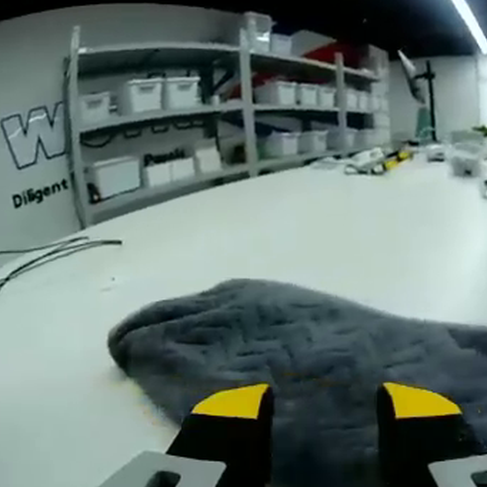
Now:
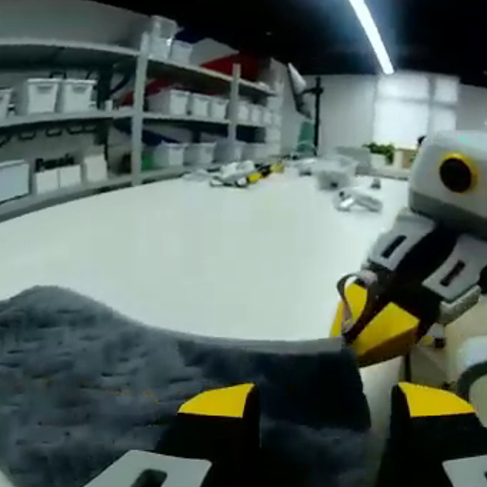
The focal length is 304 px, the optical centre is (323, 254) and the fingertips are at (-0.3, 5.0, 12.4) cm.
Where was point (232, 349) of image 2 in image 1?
out of view
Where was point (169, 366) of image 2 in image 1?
[449, 351]
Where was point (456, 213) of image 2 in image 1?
out of view
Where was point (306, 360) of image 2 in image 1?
out of view
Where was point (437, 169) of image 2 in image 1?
out of view
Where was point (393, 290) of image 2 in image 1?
out of view
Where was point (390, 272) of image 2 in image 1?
out of view
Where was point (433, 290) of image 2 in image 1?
out of view
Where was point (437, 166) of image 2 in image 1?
out of view
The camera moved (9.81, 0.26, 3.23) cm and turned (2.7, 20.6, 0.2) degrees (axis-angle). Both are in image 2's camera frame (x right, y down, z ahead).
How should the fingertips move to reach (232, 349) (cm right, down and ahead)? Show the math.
Same point in image 1: out of view, so can't triangulate
Depth by eye ≈ 16.4 cm
Right of the camera ≈ -5.3 cm
Down from the camera ≈ 5.4 cm
From the fingertips = (right, down, depth) - fingertips = (-5.3, 5.4, 16.4) - (-0.3, 5.0, 12.4) = (-5.0, 0.4, 4.0) cm
Between the fingers? no
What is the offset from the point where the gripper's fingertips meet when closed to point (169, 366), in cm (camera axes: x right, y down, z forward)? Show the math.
Same point in image 1: (449, 351)
Lens distortion: too large to triangulate
Depth by eye ≈ 16.3 cm
Right of the camera ≈ -9.7 cm
Down from the camera ≈ 7.0 cm
From the fingertips = (right, down, depth) - fingertips = (-9.7, 7.0, 16.3) - (-0.3, 5.0, 12.4) = (-9.4, 2.0, 3.9) cm
Between the fingers? no
